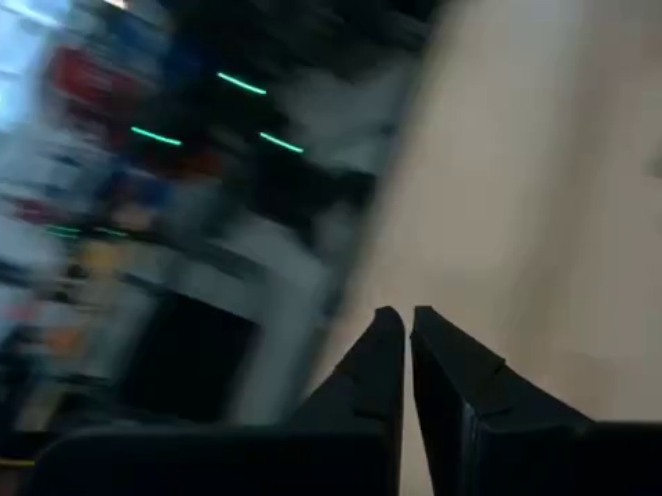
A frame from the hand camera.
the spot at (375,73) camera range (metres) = 2.9
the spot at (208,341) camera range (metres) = 2.5
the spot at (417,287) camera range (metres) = 0.5
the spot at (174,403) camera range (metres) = 2.4
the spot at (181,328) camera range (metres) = 2.4
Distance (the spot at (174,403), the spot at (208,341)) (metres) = 0.4
